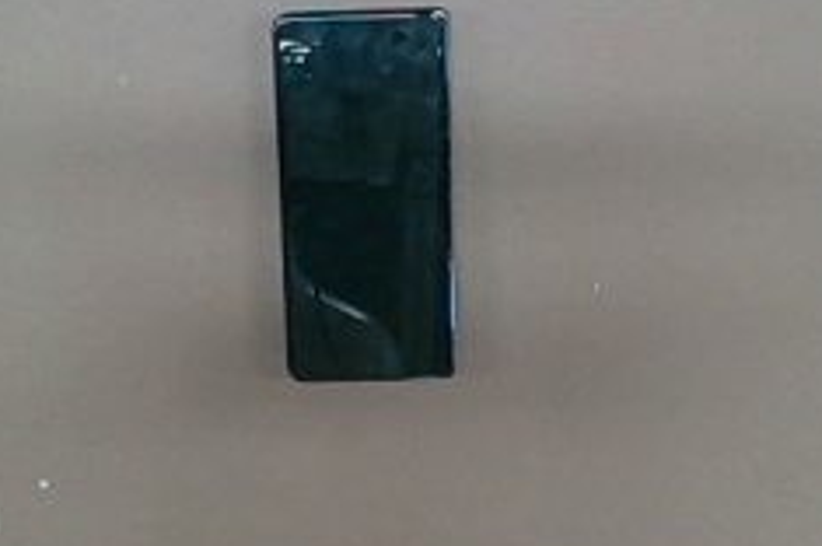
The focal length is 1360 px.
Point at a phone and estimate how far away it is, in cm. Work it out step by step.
Pixel: (362, 96)
Edges: (359, 13), (373, 380)
Size in pixels = sqrt((373 - 359)**2 + (380 - 13)**2) = 367 px
Real size ~ 15.6 cm
Distance from the camera = focal length * real size / size in pixels = 1360 * 15.6 / 367 = 57.8 cm
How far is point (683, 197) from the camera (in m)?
0.574
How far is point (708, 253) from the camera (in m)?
0.578
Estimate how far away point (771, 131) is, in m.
0.568
